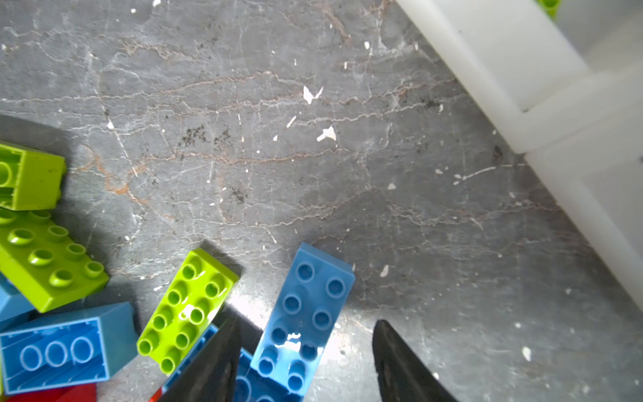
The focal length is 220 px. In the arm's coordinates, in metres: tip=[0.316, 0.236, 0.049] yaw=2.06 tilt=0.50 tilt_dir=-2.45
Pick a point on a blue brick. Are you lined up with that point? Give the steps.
Blue brick: pixel (320, 278)
Going straight down, the gripper lands at: (310, 310)
Error right in the picture ≈ 0.004 m
Error up in the picture ≈ 0.015 m
Picture right, in the arm's axes = (cos(yaw), sin(yaw)) = (cos(2.06), sin(2.06)) = (-0.470, 0.883)
Picture up, in the arm's axes = (-sin(yaw), cos(yaw)) = (-0.883, -0.470)
Move = error right × picture right + error up × picture up = 0.004 × (-0.470, 0.883) + 0.015 × (-0.883, -0.470) = (-0.015, -0.004) m
Goal = tip + move = (0.316, 0.236) + (-0.015, -0.004) = (0.301, 0.232) m
Distance to move = √((-0.015)² + (-0.004)²) = 0.016 m
Lined up (within 0.02 m)? 0.016 < 0.02, so yes
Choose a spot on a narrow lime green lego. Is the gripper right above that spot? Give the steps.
Narrow lime green lego: pixel (202, 283)
Going straight down, the gripper lands at: (310, 310)
Error right in the picture ≈ -0.063 m
Error up in the picture ≈ 0.007 m
Picture right, in the arm's axes = (cos(yaw), sin(yaw)) = (cos(2.06), sin(2.06)) = (-0.470, 0.883)
Picture up, in the arm's axes = (-sin(yaw), cos(yaw)) = (-0.883, -0.470)
Move = error right × picture right + error up × picture up = -0.063 × (-0.470, 0.883) + 0.007 × (-0.883, -0.470) = (0.023, -0.059) m
Goal = tip + move = (0.316, 0.236) + (0.023, -0.059) = (0.339, 0.177) m
Distance to move = √(0.023² + (-0.059)²) = 0.063 m
Lined up (within 0.02 m)? 0.063 ≥ 0.02, so no
